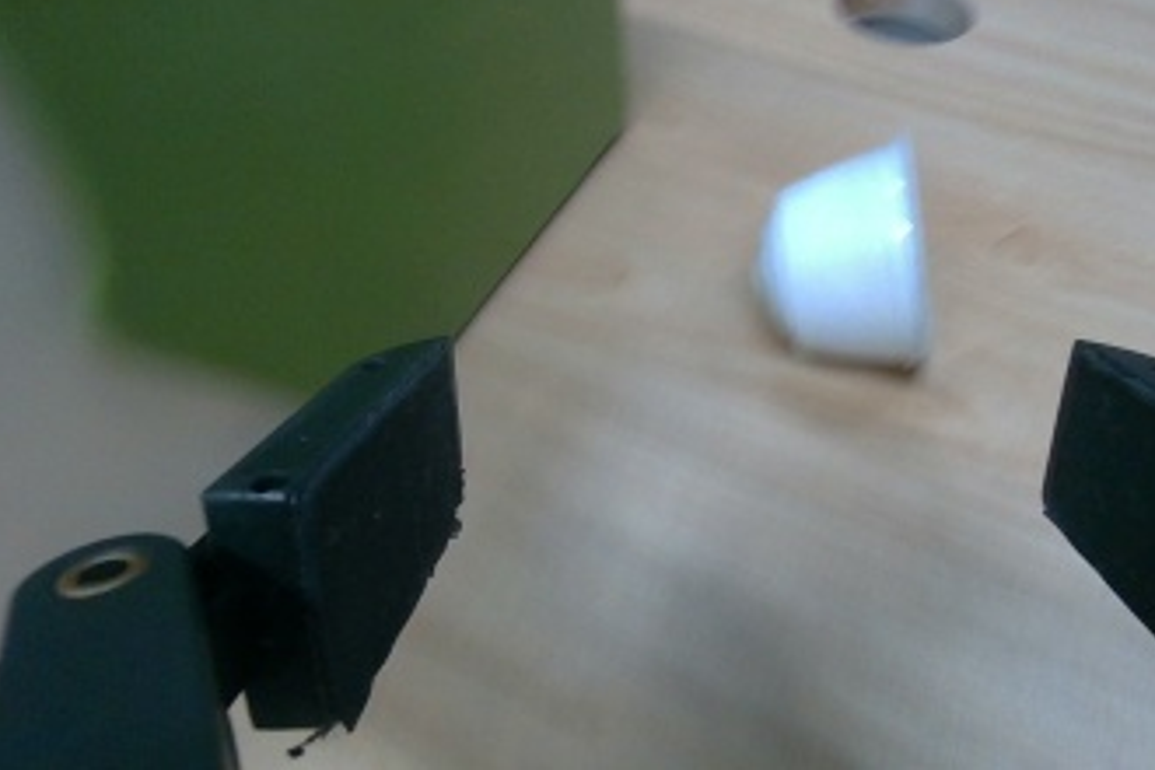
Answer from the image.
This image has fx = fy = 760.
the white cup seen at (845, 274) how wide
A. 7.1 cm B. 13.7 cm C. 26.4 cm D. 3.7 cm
D
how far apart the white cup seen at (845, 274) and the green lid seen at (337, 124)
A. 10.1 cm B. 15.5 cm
A
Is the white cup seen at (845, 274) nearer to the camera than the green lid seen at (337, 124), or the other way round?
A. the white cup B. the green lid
B
